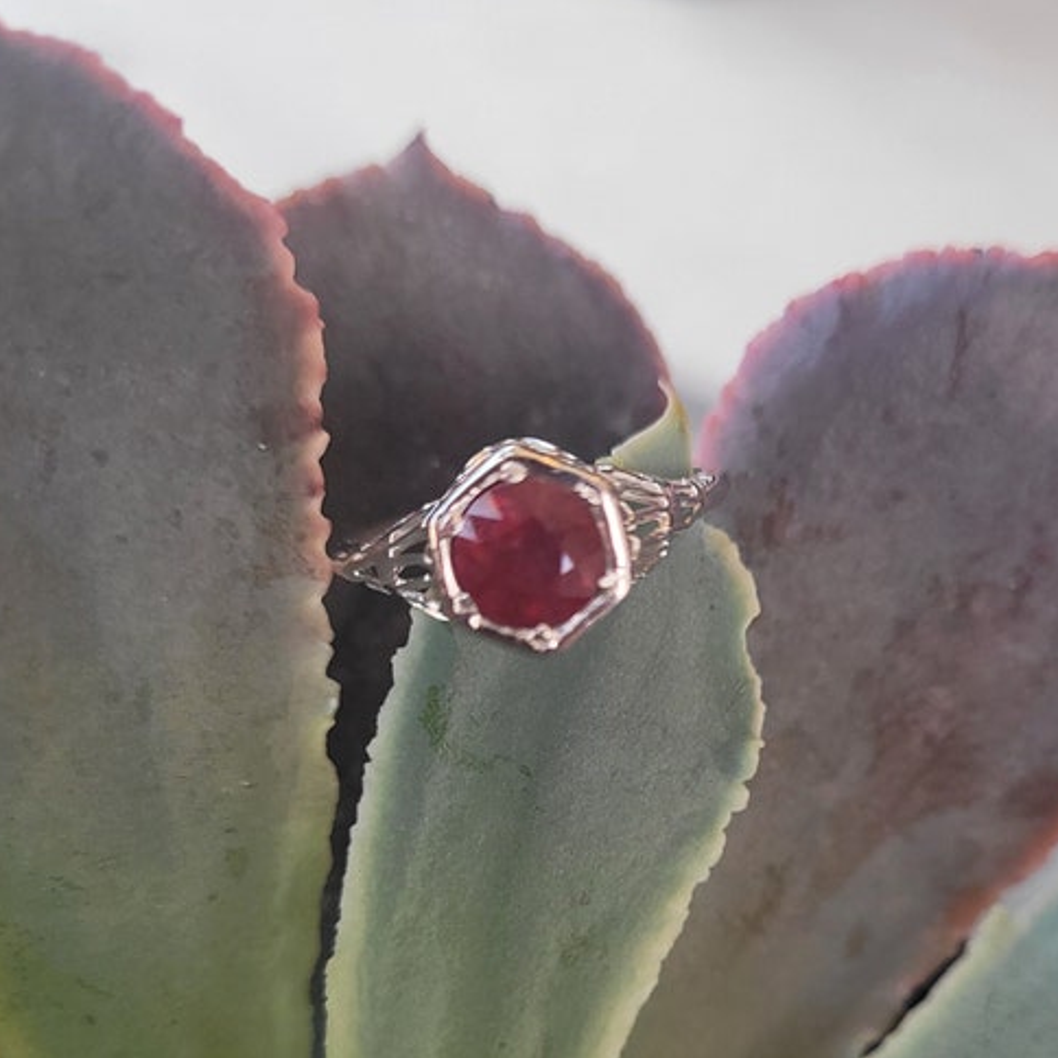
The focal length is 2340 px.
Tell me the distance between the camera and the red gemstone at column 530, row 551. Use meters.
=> 0.099m
